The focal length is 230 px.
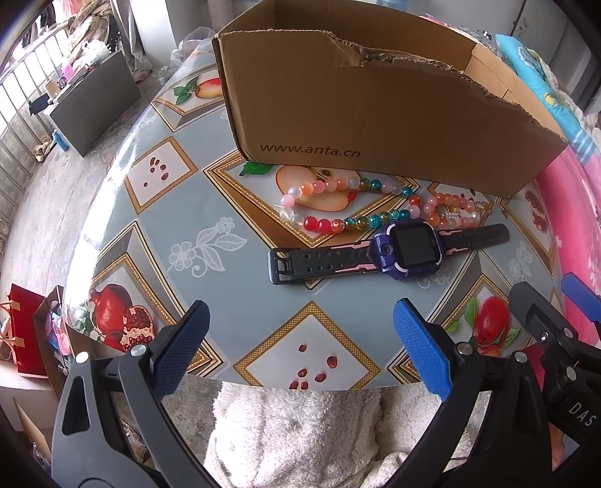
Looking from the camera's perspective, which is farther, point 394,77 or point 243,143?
point 243,143

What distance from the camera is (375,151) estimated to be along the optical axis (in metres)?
0.161

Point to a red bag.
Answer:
[26, 330]

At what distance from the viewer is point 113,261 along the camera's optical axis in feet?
0.472

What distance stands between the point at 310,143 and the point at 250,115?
0.049m

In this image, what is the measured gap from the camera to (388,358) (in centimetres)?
13.0

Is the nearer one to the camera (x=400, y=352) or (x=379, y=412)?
(x=400, y=352)

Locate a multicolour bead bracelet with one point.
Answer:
[338, 205]

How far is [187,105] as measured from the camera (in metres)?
0.217

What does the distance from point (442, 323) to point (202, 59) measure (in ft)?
1.550

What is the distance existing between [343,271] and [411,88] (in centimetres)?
12.4

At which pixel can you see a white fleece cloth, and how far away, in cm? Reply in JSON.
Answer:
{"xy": [301, 432], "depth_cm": 12.6}

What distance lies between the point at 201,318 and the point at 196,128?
0.191 metres

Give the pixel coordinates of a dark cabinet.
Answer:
[94, 101]

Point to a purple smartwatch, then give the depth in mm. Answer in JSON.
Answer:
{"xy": [409, 250], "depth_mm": 145}

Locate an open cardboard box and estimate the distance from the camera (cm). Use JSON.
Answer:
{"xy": [376, 124], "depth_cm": 13.6}

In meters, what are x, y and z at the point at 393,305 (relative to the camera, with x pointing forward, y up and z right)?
(0.144, -0.046, 0.062)

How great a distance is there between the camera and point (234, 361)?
126mm

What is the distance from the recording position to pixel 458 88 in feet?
0.303

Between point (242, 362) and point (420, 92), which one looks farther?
point (242, 362)

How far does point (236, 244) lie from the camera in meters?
0.157

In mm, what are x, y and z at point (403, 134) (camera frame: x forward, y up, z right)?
(140, 74, 72)

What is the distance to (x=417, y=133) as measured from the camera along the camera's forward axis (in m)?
0.137
